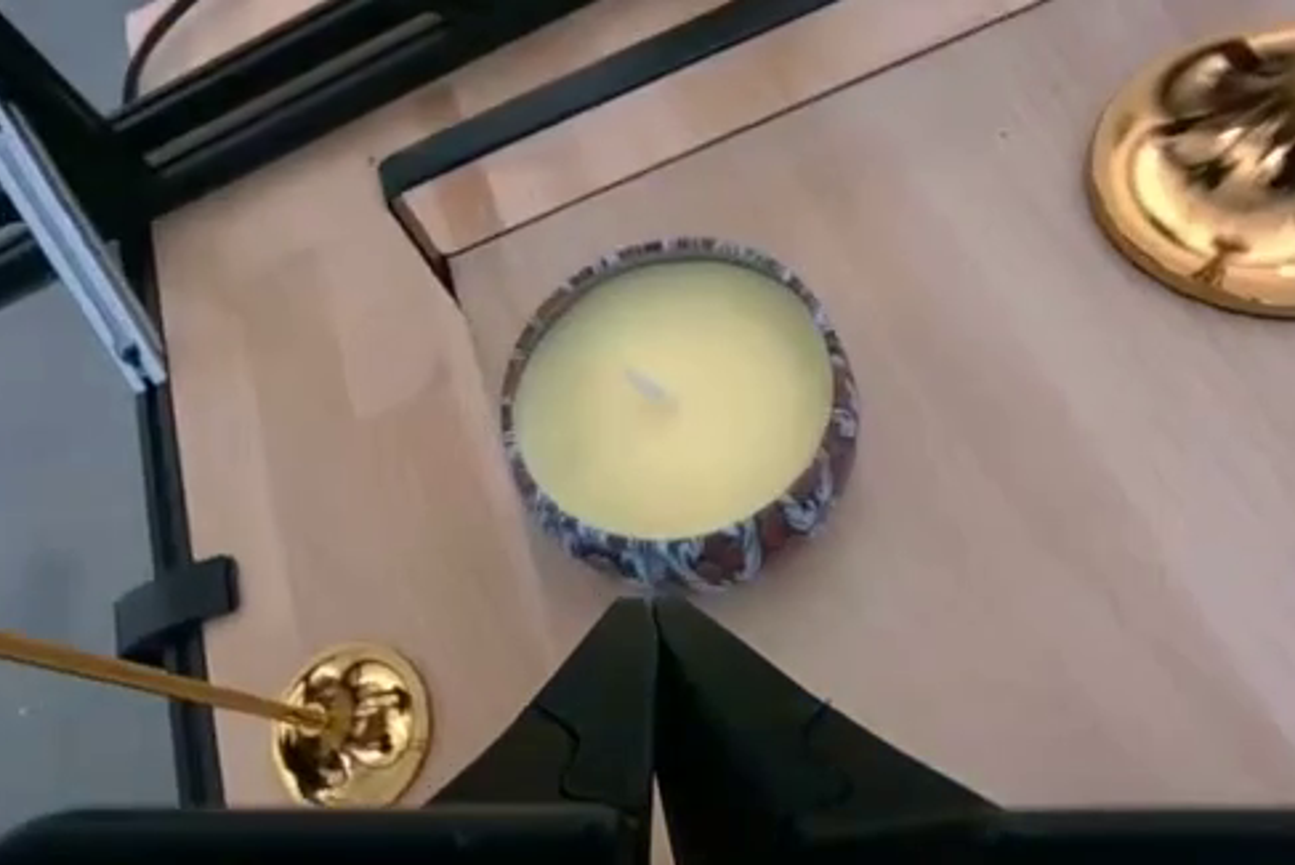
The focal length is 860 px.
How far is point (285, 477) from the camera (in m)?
0.384
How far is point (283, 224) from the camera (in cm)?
44.5
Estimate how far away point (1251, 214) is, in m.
0.153
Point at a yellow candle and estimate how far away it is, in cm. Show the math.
Location: (682, 403)
Edges: (501, 413), (857, 413)
Apparent size = 857 - 501 = 356 px
True size ≈ 6.1 cm
Distance = focal length * true size / apparent size = 860 * 6.1 / 356 = 14.7 cm
